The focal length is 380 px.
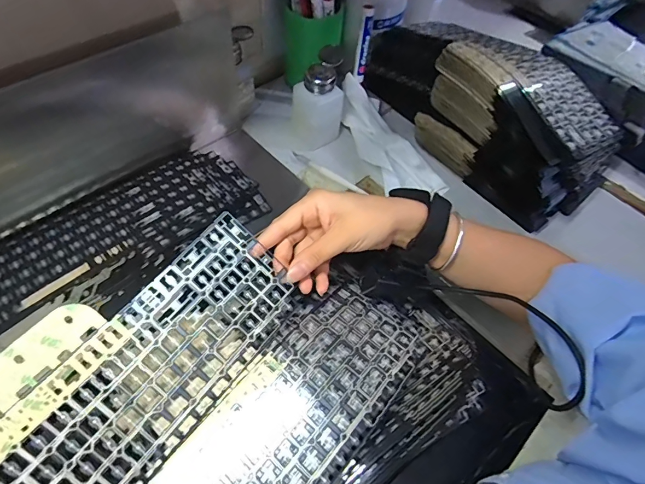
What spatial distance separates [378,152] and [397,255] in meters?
0.234

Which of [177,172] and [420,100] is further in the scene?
[420,100]

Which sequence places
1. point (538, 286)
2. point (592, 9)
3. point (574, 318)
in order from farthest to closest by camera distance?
1. point (592, 9)
2. point (538, 286)
3. point (574, 318)

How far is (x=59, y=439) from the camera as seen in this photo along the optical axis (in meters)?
0.248

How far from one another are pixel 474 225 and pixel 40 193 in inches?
18.86

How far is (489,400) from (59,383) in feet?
1.243

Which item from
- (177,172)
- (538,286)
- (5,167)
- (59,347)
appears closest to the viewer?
(59,347)

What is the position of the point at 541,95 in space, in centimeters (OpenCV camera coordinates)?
(26.0, -17.4, 47.3)

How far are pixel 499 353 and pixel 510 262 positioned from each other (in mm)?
112

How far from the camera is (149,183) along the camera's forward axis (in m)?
0.483

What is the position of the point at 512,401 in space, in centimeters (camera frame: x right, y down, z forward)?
(19.0, 15.9, 38.3)

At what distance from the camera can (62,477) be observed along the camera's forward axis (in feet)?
0.796

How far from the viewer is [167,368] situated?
28.9 cm

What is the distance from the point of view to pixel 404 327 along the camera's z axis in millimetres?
367

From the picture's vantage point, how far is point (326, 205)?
1.078ft

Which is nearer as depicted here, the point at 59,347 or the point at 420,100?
the point at 59,347

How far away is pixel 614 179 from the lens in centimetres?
56.8

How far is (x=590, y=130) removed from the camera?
1.543 ft

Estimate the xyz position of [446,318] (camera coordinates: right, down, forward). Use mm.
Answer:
(139, 87, 432)

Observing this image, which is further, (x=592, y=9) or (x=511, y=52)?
(x=592, y=9)

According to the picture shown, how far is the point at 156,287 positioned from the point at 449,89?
410 mm

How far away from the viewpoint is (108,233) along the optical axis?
1.409 ft

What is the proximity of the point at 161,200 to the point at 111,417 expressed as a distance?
272mm
